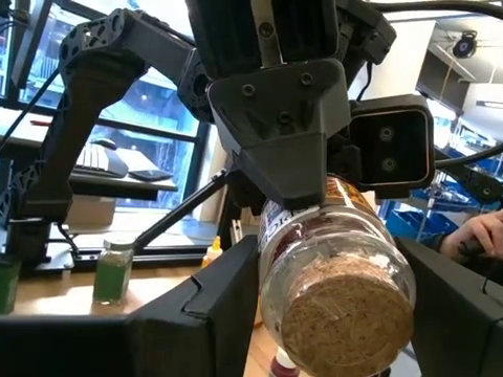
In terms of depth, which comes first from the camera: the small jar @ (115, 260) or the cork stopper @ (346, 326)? cork stopper
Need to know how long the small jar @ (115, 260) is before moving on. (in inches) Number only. 4.2
